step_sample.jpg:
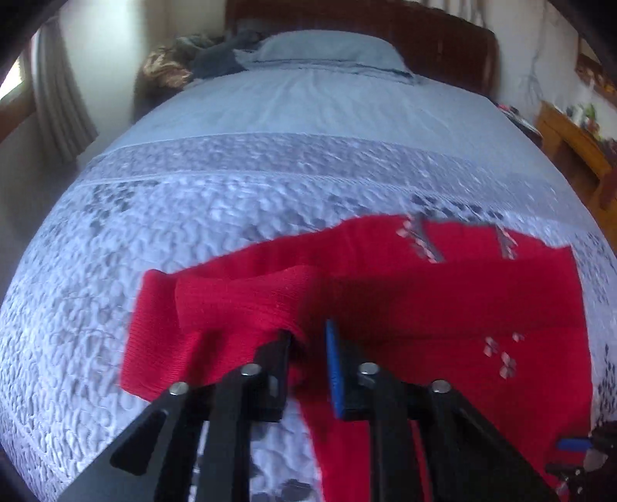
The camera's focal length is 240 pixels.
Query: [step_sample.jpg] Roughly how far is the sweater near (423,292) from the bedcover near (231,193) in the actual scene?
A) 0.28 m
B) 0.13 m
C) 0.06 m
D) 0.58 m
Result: A
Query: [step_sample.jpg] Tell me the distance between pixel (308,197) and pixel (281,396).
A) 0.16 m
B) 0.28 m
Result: B
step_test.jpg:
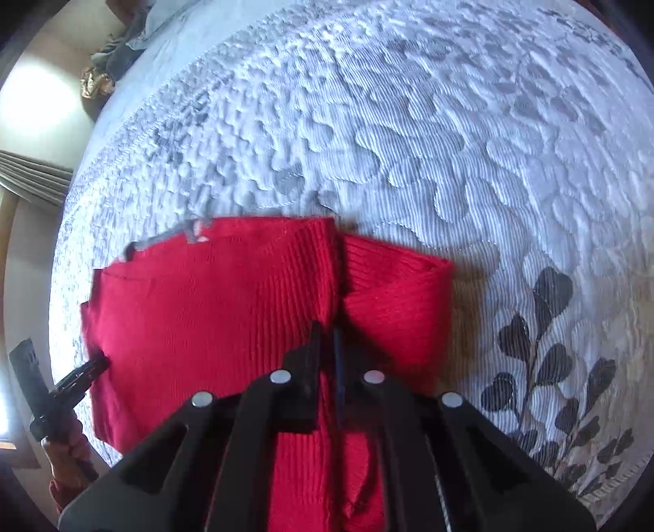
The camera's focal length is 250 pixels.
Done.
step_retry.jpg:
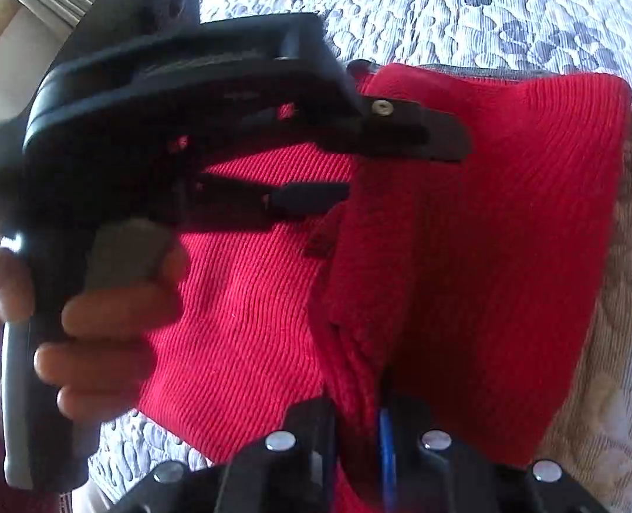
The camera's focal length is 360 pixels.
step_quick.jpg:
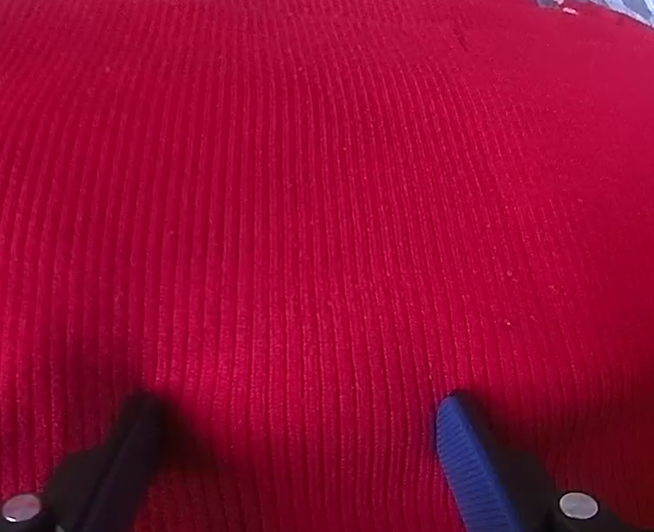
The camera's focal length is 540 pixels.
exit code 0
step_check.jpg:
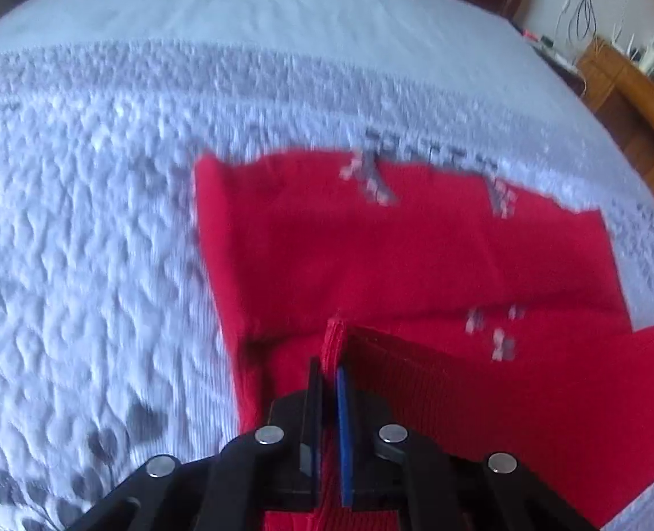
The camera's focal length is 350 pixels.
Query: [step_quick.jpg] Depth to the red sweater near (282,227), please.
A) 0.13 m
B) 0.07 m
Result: A
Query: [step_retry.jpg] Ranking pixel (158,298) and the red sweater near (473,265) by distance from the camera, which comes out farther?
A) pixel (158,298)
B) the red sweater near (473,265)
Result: B
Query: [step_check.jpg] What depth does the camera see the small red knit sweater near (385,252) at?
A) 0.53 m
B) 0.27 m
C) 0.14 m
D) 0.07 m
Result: B
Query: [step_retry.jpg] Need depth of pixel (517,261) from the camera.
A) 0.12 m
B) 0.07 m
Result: A
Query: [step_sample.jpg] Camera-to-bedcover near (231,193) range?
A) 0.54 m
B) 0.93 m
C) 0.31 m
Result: C
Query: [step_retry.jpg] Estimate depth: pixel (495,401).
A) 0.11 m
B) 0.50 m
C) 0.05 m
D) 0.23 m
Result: A
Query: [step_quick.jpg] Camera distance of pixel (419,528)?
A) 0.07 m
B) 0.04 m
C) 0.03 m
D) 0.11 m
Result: D
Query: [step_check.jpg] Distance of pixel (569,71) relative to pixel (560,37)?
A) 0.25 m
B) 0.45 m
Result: B
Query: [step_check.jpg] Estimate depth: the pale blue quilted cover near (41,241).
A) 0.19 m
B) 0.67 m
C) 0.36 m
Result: A
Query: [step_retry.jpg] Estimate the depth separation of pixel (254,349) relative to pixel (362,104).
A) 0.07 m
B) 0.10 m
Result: B
